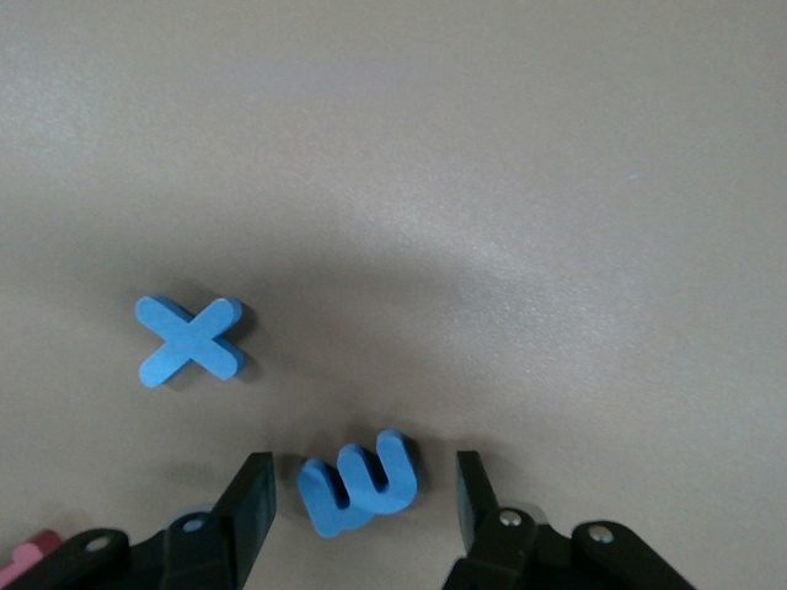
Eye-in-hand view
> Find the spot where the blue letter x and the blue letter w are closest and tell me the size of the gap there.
3.6 cm
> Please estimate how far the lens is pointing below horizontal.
88°
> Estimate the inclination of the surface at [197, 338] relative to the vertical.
90°
